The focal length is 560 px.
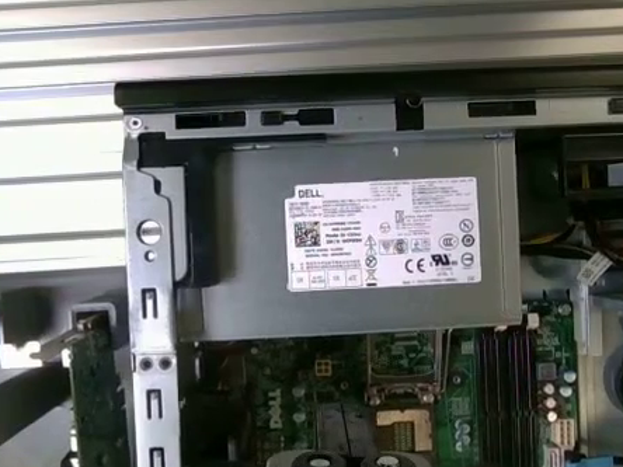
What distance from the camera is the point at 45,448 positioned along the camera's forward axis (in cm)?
36.4

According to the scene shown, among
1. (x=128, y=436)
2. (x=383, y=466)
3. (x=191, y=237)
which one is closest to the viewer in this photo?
(x=383, y=466)

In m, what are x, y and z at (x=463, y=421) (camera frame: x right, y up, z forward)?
(0.101, -0.125, 0.366)

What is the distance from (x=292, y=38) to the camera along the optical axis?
377mm

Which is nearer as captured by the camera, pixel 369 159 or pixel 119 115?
pixel 369 159

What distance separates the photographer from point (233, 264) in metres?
0.222

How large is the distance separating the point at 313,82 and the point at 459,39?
0.202m

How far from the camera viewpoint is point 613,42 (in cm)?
37.6

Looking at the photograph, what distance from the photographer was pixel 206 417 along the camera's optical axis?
0.240 metres

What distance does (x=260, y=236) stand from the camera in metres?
0.223

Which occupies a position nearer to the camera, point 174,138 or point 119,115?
point 174,138

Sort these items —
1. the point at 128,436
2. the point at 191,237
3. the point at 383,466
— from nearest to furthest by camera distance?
the point at 383,466
the point at 191,237
the point at 128,436

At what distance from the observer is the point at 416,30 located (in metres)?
0.377

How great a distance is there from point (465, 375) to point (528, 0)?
0.255 metres

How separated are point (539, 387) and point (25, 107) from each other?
0.393 metres

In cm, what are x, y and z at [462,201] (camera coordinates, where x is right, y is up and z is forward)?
(6.1, 1.3, 22.5)

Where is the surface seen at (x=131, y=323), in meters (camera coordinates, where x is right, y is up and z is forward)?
(-0.068, -0.034, 0.206)

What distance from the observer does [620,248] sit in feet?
1.135

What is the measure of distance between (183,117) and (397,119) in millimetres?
82

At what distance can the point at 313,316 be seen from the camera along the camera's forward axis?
223mm

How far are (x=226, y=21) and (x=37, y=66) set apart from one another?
0.133m

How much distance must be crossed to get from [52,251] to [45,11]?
163 mm

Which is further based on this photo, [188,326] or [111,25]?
[111,25]
